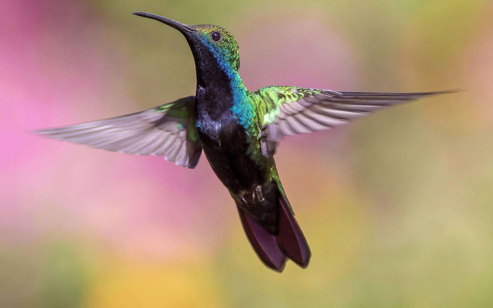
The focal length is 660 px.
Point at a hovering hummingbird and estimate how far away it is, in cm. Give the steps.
Position in the image: (234, 136)
Edges: (38, 130), (449, 92)
Size in the image = sqrt((449 - 38)^2 + (130 - 92)^2) = 413 px
Physical size: about 11.5 cm
Depth = focal length * physical size / size in the image = 660 * 11.5 / 413 = 18.4 cm
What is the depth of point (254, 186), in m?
0.187
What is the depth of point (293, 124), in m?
0.179
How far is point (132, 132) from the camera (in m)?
0.202
